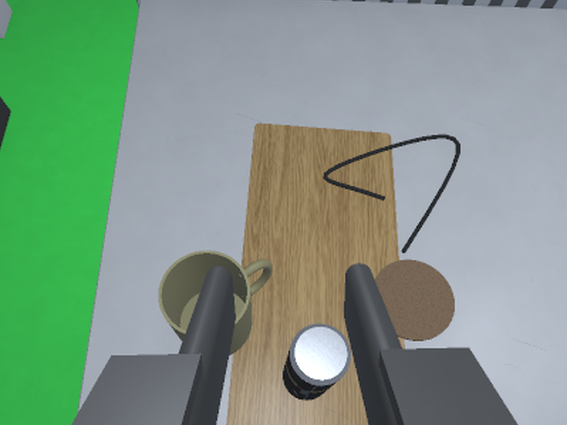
From the viewpoint of this photo, the coaster at (417, 299) is 52.5cm away.
Compared with the can at (316, 361), the spot at (500, 141) is farther from the lens by 30.2cm.
The distance of the coaster at (417, 299) from the spot at (540, 350) is about 15.8cm.
Comparing the spot at (292, 83) with the mug at (189, 283), the nearer to the camera is the mug at (189, 283).
Measured from the camera, the spot at (402, 124) is 66.5cm away.
The camera sees the spot at (58, 378) at a depth of 119.1cm.
